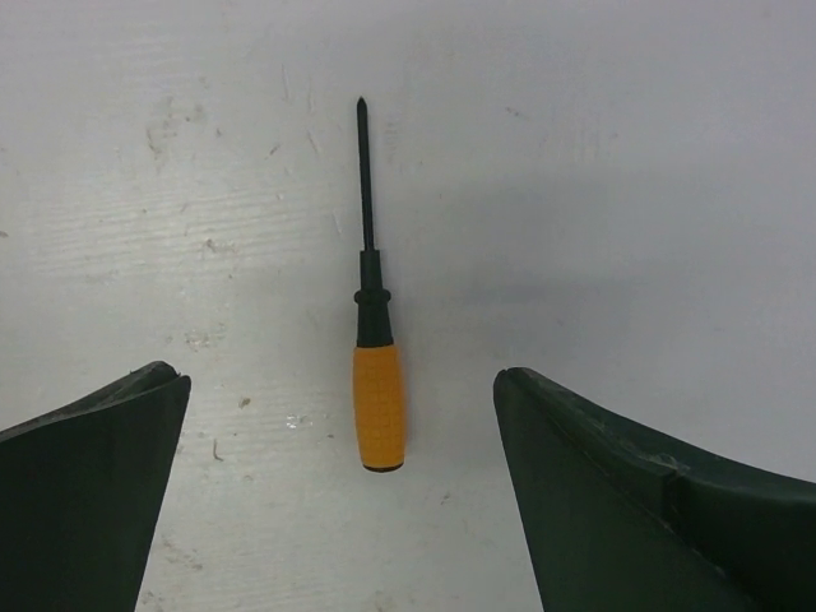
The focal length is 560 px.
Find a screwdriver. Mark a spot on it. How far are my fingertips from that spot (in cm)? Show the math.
Where the fingertips would meet: at (337, 373), depth ≈ 14.9 cm
Screwdriver: at (378, 370), depth ≈ 23.8 cm
Ahead = object depth - fingertip depth = 23.8 - 14.9 = 8.9 cm
Right of the fingertips ≈ 1.5 cm
Down from the fingertips ≈ 1.0 cm
Straight-line distance = √(ahead² + right² + down²) = √(8.9² + 1.5² + 1.0²) = 9.1 cm
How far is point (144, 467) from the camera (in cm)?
12.0
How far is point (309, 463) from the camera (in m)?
0.26
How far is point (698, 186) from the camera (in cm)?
24.7
